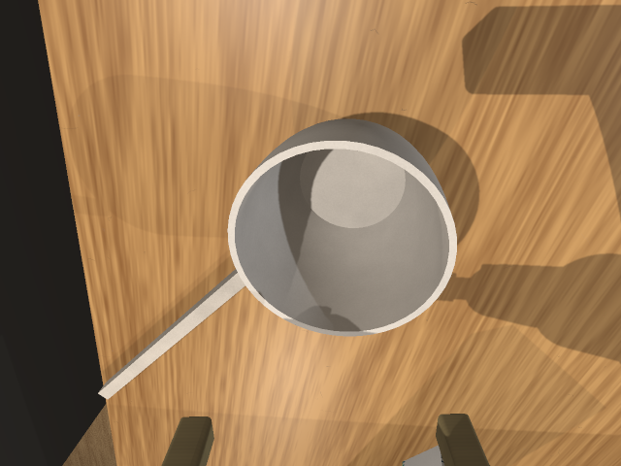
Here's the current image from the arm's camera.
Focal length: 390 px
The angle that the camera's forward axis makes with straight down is 32 degrees.
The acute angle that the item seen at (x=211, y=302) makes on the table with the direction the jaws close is 45 degrees.
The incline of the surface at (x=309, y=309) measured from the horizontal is 89 degrees.
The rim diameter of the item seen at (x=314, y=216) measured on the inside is 8.0 cm.
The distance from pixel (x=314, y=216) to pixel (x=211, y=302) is 9.4 cm.
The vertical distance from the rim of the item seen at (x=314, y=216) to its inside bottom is 6.8 cm.
